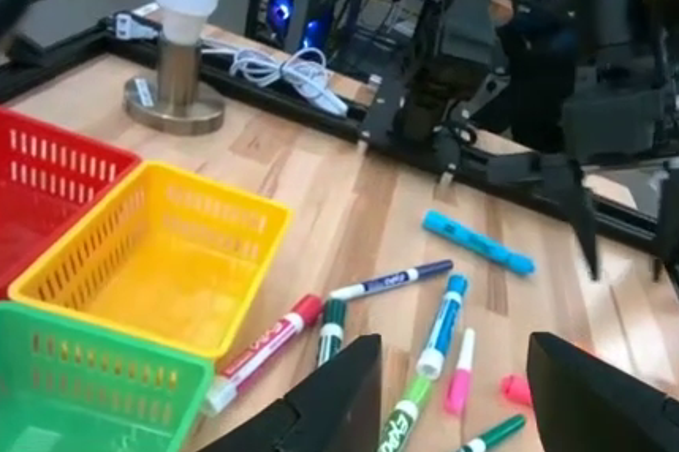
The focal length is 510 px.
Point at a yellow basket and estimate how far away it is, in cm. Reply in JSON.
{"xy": [159, 256], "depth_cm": 38.4}
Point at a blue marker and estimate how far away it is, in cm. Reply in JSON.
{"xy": [477, 244], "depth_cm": 52.8}
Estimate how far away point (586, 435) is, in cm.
8.0
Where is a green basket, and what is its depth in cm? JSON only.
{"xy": [48, 399], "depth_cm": 28.0}
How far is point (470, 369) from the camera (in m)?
0.412
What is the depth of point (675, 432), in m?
0.064
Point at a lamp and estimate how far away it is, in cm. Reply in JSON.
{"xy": [181, 52], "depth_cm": 49.1}
